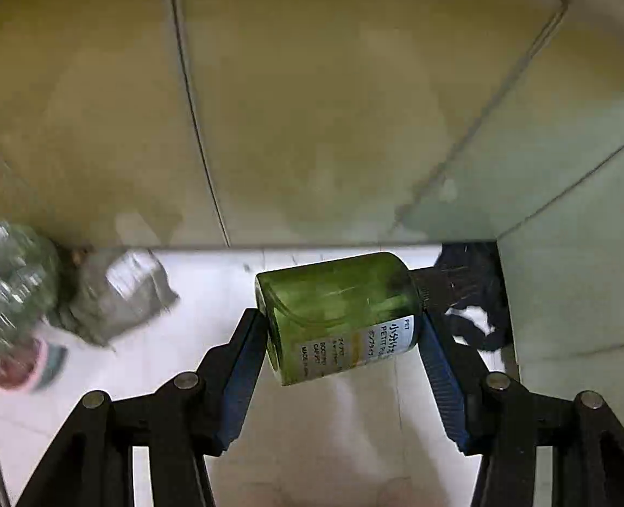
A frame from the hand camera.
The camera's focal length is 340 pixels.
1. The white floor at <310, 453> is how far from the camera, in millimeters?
639 mm.
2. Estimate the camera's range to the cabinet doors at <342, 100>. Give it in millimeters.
318 mm.
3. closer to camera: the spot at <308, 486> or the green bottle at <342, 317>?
The green bottle at <342, 317>.
